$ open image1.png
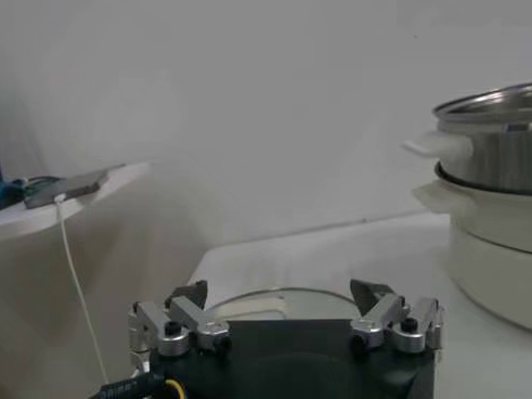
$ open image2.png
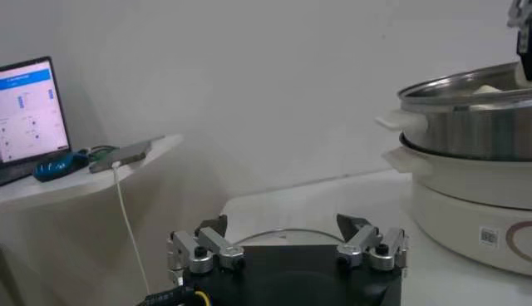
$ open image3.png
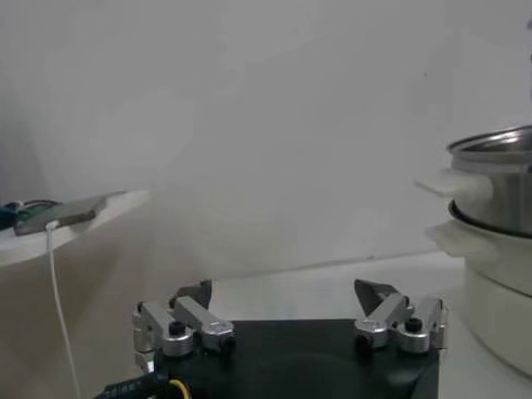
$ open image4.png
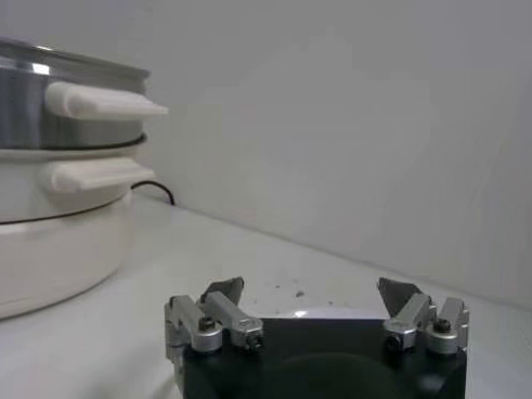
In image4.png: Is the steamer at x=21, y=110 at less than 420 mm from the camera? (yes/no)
yes
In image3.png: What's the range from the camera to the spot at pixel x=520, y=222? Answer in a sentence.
In camera coordinates, the spot at pixel x=520, y=222 has a depth of 301 mm.
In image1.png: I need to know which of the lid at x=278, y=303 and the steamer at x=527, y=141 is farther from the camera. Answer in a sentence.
Of the lid at x=278, y=303 and the steamer at x=527, y=141, the one with the larger depth is the lid.
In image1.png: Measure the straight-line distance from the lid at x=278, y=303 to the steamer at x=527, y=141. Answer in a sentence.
The segment joining the lid at x=278, y=303 and the steamer at x=527, y=141 has a length of 339 mm.
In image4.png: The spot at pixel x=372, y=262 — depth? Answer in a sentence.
The spot at pixel x=372, y=262 has a depth from the camera of 545 mm.
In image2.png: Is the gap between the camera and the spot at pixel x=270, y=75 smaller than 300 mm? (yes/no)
no
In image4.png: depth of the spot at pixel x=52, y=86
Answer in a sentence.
By my estimate, the spot at pixel x=52, y=86 is 264 mm from the camera.
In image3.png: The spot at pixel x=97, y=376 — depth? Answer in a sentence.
The depth of the spot at pixel x=97, y=376 is 809 mm.
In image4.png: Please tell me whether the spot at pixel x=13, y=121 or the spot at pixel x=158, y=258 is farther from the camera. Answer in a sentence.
Out of the spot at pixel x=13, y=121 and the spot at pixel x=158, y=258, the one further from the camera is the spot at pixel x=158, y=258.
